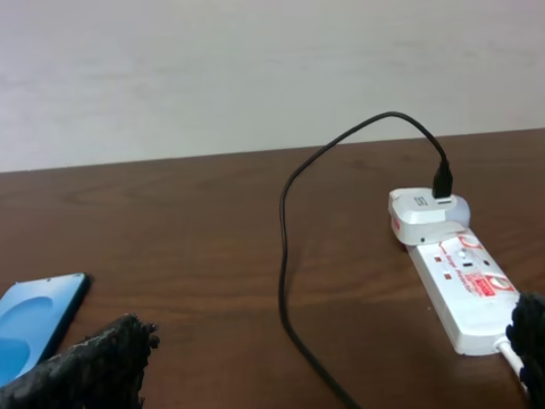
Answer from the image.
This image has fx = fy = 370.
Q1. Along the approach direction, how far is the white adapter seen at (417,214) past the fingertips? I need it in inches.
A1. 9.3 in

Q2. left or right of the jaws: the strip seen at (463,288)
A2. right

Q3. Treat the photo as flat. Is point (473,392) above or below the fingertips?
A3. below

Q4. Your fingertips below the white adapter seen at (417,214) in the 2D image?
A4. yes

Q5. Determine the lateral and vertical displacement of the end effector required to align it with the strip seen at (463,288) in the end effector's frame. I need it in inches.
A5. right: 4.7 in, then down: 4.6 in

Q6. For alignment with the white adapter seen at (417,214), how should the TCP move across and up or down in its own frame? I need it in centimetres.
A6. right: 9.3 cm, then down: 8.1 cm

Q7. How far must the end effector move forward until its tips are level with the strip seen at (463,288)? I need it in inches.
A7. 6.8 in

